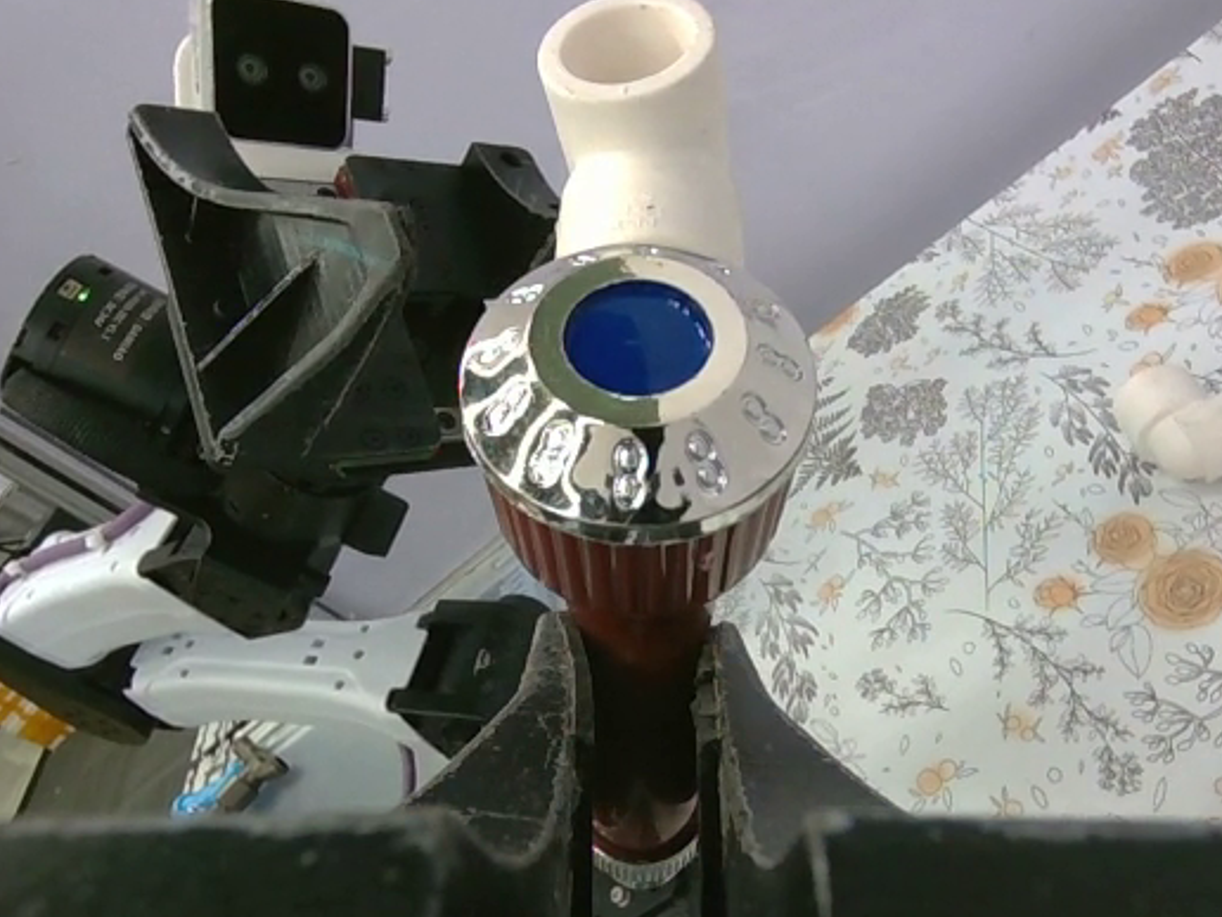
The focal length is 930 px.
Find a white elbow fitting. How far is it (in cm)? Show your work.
Location: (1194, 434)
Edge pixels: (1177, 477), (1206, 390)
Span in the image = sqrt((1206 - 1177)^2 + (477 - 390)^2) = 92 px
Actual span: about 4.0 cm
Depth = focal length * actual span / span in the image = 930 * 4.0 / 92 = 40.4 cm
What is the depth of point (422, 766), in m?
0.683
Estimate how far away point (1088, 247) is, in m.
0.554
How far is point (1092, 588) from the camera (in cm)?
42.5
